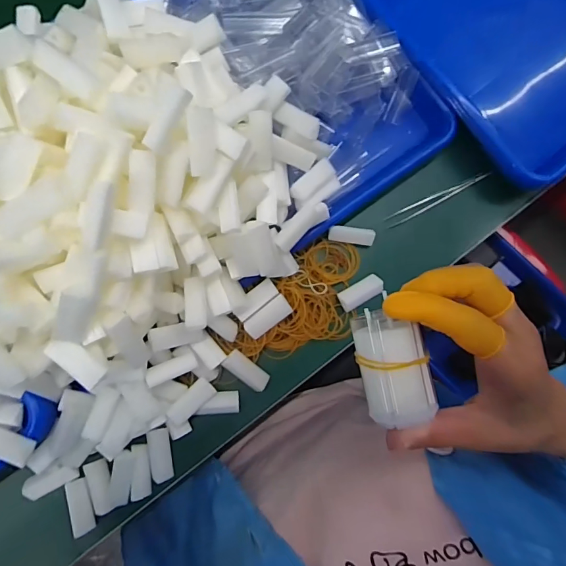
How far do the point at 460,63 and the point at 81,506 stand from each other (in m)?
0.83

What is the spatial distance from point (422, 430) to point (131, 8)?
378 mm

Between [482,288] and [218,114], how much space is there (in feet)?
0.75

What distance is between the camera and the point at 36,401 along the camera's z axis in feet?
1.15

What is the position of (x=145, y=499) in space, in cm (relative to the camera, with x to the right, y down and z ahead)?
(-12.7, 20.0, 38.3)

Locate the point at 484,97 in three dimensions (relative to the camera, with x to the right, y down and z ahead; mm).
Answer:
(349, -322, 722)

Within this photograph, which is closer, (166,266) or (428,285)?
(428,285)

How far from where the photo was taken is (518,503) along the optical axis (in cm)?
26.4

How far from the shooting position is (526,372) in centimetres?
21.8

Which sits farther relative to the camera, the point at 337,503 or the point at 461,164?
the point at 461,164

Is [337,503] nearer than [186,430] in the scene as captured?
Yes

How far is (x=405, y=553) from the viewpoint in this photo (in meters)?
0.25

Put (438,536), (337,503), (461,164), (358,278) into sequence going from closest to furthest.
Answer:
(438,536) → (337,503) → (358,278) → (461,164)

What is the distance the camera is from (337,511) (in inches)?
11.21

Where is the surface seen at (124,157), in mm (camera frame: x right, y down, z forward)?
(-110, -87, 290)

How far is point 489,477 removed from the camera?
281 millimetres

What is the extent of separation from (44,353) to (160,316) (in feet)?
0.32

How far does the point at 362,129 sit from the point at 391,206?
0.12 meters

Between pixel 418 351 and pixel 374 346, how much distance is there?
24 mm

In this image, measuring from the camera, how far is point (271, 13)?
1.251 ft

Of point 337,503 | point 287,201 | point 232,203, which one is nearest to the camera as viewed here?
point 337,503

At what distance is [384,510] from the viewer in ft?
0.91

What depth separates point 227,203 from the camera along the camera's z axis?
1.059 feet
